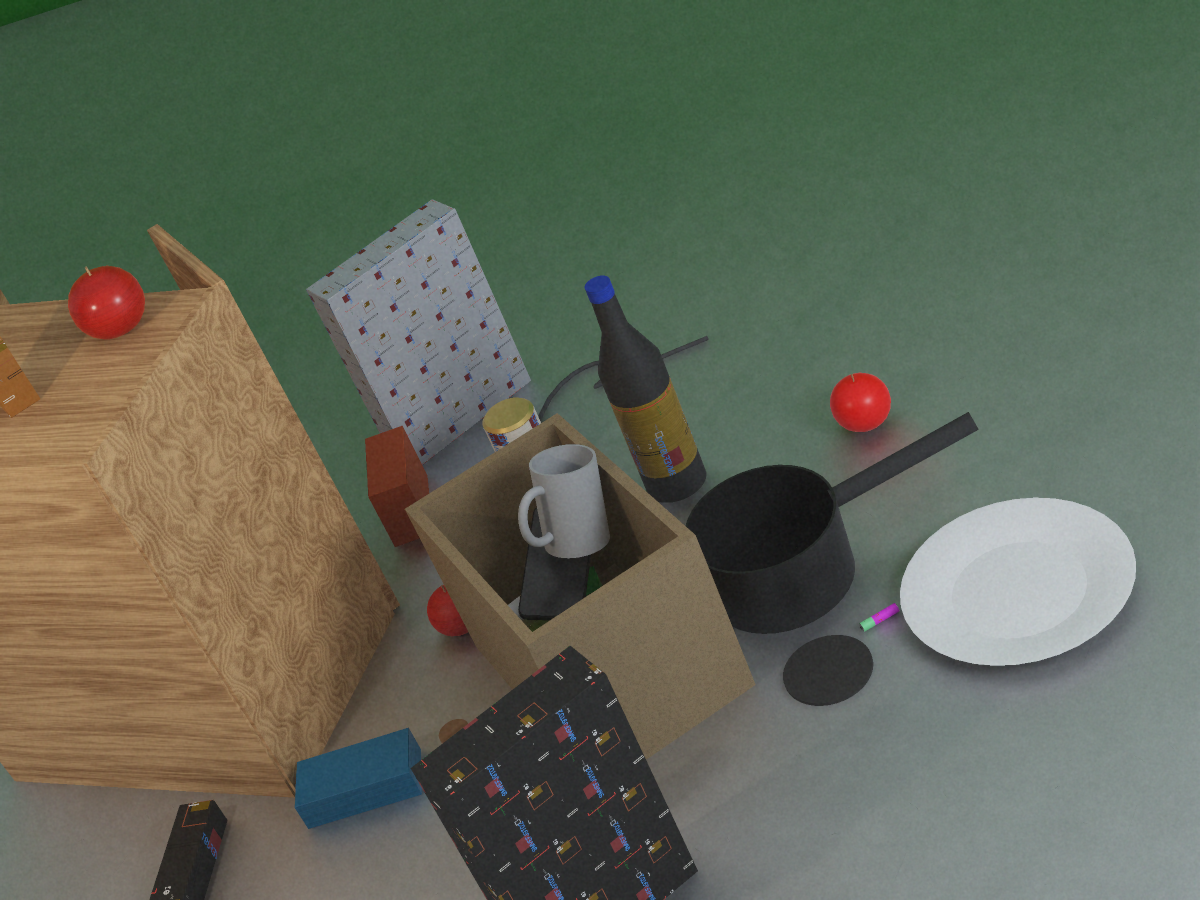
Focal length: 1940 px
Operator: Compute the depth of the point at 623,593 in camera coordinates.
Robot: 1.90 m.
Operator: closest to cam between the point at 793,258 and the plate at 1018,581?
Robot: The plate at 1018,581.
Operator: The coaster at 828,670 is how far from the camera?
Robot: 2.02 m.
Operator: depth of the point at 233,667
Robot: 2.04 m.
